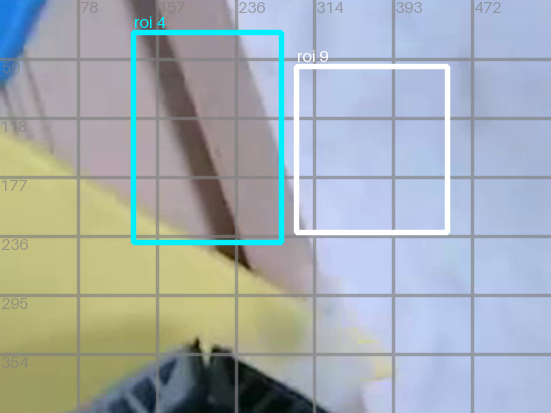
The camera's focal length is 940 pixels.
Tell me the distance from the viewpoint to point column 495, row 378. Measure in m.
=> The depth of point column 495, row 378 is 0.149 meters.
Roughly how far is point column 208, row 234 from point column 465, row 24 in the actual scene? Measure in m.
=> The vector from point column 208, row 234 to point column 465, row 24 has a length of 0.050 meters.
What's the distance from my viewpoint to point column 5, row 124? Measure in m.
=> Point column 5, row 124 sits 0.139 meters from the camera.
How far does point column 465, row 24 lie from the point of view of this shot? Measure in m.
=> The z-distance from the camera to point column 465, row 24 is 0.143 meters.
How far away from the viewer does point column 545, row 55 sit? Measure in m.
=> The z-distance from the camera to point column 545, row 55 is 0.145 meters.
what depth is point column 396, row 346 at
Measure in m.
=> The depth of point column 396, row 346 is 0.147 meters.
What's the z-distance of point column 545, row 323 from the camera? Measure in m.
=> The scene depth at point column 545, row 323 is 0.149 meters.
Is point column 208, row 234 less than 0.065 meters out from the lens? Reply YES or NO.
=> NO
